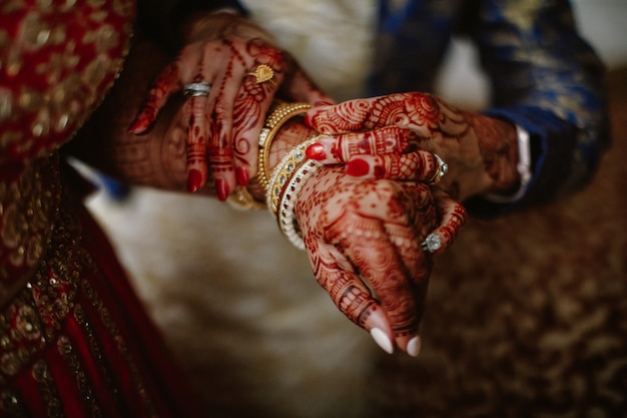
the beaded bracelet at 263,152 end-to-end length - 7 centimeters.
